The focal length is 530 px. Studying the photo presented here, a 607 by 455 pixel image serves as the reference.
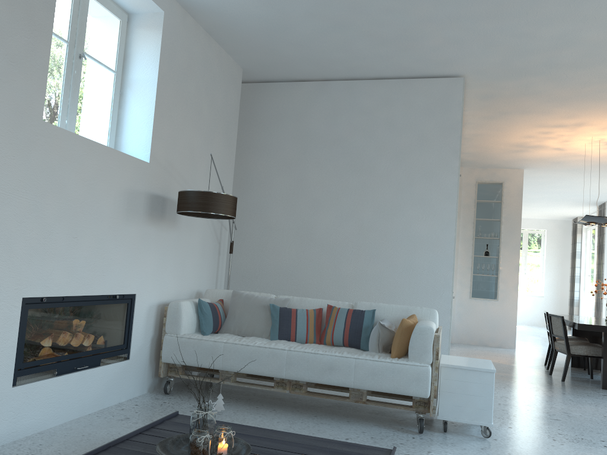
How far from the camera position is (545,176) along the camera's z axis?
10.0 meters

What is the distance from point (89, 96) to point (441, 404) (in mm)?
3404

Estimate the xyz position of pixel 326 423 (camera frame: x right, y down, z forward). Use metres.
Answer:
(0.16, 1.36, 3.77)

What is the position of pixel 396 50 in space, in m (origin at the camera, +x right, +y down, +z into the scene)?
(0.88, -1.74, 4.97)

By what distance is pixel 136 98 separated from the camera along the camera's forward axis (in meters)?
4.20

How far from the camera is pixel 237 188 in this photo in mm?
6020

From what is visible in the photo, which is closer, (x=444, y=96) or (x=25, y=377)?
(x=25, y=377)

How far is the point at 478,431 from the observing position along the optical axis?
3.89 m

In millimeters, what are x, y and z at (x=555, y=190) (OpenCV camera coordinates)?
(5416, -939, 11288)

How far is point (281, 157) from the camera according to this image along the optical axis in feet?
19.4

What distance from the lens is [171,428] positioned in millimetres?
2780

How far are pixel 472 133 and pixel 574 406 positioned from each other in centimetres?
398

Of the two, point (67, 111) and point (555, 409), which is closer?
point (67, 111)

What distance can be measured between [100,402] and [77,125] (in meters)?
1.97

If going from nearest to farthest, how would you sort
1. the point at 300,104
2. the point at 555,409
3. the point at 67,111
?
the point at 67,111 < the point at 555,409 < the point at 300,104

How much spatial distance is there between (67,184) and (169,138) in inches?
49.5

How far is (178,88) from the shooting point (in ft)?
14.7

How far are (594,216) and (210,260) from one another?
5.10 m

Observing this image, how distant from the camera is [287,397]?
4455 millimetres

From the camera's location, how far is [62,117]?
143 inches

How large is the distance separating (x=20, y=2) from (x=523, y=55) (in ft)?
13.6

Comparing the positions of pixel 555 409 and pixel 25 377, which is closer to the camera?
pixel 25 377

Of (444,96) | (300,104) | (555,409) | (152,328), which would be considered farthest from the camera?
(300,104)
